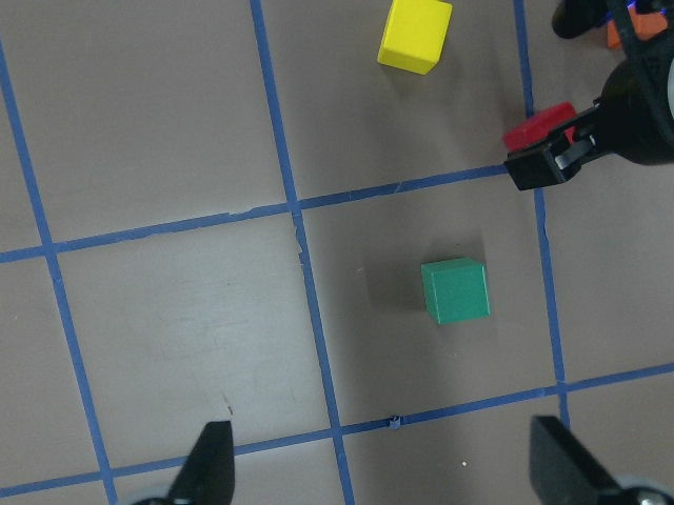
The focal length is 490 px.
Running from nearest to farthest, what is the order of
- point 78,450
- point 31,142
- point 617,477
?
point 31,142, point 78,450, point 617,477

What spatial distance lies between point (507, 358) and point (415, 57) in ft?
1.016

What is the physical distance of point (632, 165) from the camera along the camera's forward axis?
485 millimetres

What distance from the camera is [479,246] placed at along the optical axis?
0.488 m

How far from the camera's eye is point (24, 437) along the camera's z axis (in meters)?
0.493

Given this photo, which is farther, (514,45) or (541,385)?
(541,385)

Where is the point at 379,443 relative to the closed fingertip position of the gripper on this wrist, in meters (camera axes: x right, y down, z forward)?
(0.029, 0.141, 0.352)

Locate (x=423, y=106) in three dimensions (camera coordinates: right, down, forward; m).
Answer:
(0.080, -0.142, 0.468)

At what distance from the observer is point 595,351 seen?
510 mm

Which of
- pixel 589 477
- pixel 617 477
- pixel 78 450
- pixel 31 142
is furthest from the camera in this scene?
pixel 617 477

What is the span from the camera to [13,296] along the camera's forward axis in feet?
1.551

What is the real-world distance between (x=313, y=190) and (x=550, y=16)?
27.9 centimetres

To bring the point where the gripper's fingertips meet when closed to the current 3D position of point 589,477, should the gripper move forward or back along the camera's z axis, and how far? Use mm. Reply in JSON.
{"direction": "back", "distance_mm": 50}

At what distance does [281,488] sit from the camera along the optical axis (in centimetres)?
51.4

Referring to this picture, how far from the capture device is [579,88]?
47.3 cm

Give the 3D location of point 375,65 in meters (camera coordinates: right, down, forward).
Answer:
(0.034, -0.178, 0.461)

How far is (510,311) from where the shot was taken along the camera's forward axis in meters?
0.499

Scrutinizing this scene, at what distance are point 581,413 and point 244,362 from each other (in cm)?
35.9

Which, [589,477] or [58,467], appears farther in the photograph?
[58,467]

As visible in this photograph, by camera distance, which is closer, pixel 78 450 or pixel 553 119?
pixel 553 119

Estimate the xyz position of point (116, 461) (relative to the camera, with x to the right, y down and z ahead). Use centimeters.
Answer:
(-23.0, 21.3, 50.1)

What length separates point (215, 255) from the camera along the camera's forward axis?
47.7 cm

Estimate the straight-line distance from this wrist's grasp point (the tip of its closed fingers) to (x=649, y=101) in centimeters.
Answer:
24.3

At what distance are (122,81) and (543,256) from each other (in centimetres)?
44.0

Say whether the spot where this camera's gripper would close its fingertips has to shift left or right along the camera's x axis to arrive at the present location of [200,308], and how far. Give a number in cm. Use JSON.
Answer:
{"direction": "left", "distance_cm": 15.0}

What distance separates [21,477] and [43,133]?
34.9cm

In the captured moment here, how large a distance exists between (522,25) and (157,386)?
0.501 m
